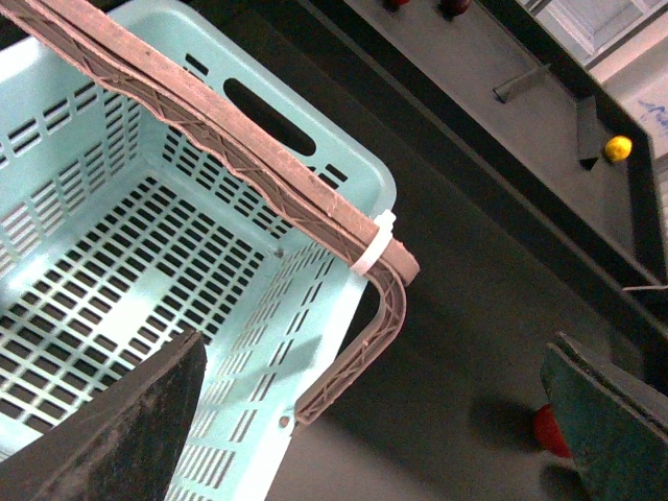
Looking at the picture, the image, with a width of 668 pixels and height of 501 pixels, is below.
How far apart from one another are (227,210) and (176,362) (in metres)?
0.419

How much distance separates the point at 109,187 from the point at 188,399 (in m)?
0.416

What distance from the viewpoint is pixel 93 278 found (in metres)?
0.400

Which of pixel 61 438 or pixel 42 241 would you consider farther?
pixel 42 241

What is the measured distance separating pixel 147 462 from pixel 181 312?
0.380 metres

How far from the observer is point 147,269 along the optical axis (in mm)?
432

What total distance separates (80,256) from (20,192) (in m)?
0.107

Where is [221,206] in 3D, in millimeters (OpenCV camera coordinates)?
(-130, -58, 483)

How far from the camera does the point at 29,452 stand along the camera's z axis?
6.0cm

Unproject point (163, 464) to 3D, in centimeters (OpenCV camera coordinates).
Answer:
(-3.4, 4.2, 8.3)

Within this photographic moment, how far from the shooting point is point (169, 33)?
0.315 meters

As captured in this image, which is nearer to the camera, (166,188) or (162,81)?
(162,81)

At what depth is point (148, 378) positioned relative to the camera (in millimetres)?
76

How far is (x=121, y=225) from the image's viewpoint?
431 mm

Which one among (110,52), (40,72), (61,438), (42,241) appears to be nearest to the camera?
(61,438)

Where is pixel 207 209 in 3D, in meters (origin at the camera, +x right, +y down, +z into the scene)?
(-0.147, -0.054, 0.484)

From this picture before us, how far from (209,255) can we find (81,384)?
177 millimetres

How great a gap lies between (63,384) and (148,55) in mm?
312

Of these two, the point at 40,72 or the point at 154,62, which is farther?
the point at 40,72

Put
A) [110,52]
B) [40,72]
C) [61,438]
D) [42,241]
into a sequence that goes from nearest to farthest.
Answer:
[61,438] → [110,52] → [40,72] → [42,241]

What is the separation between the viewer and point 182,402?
87 mm

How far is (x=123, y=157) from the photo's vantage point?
1.397 feet

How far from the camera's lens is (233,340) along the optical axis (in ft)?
1.431
